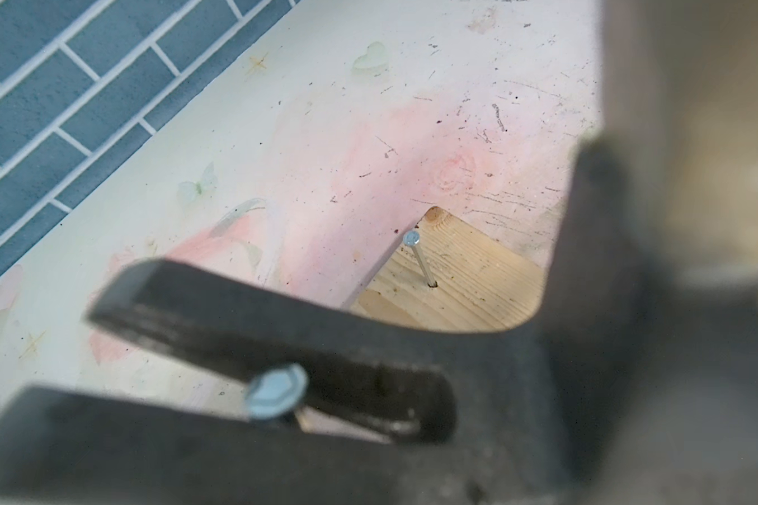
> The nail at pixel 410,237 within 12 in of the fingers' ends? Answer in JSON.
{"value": true}
